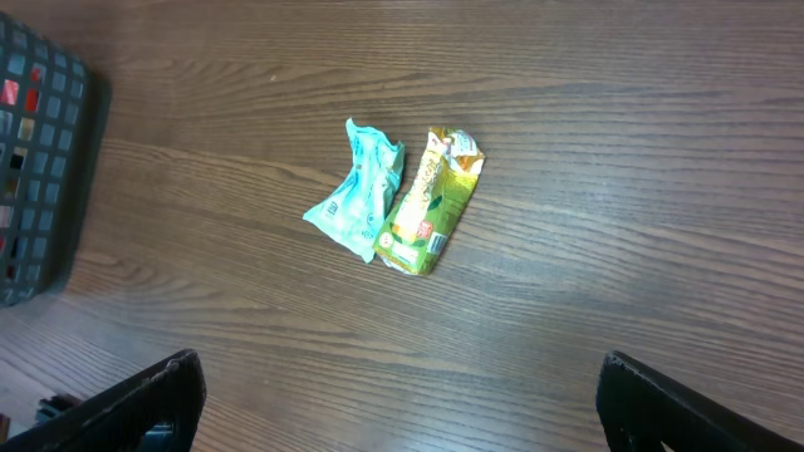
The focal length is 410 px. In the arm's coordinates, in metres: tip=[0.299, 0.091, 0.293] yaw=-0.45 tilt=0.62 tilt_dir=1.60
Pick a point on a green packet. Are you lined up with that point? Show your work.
Green packet: pixel (422, 219)
Where the gripper would land if lowered vertically: (499, 296)
Gap right in the picture ≈ -0.063 m
Gap up in the picture ≈ 0.070 m
Picture right, in the arm's axes = (cos(yaw), sin(yaw)) = (cos(-0.45), sin(-0.45)) = (0.900, -0.435)
Picture up, in the arm's axes = (-sin(yaw), cos(yaw)) = (0.435, 0.900)
Move = gap right · picture right + gap up · picture up = -0.063 · (0.900, -0.435) + 0.070 · (0.435, 0.900) = (-0.026, 0.090) m
Goal = tip + move = (0.299, 0.091) + (-0.026, 0.090) = (0.273, 0.181) m
Distance to move = √((-0.026)² + 0.090²) = 0.094 m
Lined up (within 0.02 m)? 0.094 ≥ 0.02, so no
